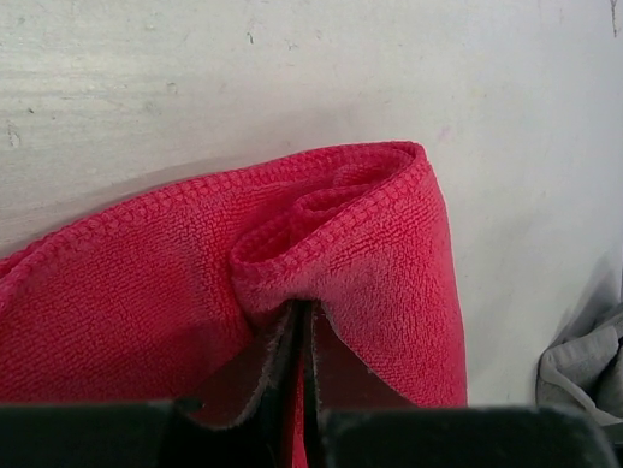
What's the depth to the point at (x=199, y=92) in centimetres? Answer in JSON.
=> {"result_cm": 13.9}
What's the depth to the point at (x=209, y=63) in centimetres? Answer in JSON.
=> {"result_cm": 14.0}
What's the depth to the point at (x=195, y=237) in centimetres? Answer in JSON.
=> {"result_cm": 13.4}
What's the depth to the point at (x=218, y=272) in centimetres? Answer in JSON.
=> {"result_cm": 13.8}
What's the depth to the point at (x=60, y=296) in centimetres? Answer in JSON.
=> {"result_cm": 11.5}
What's the depth to the point at (x=615, y=13) in centimetres? Answer in JSON.
=> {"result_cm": 40.4}
What depth does the camera see the point at (x=484, y=93) at in centimetres? Answer in JSON.
=> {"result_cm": 25.5}
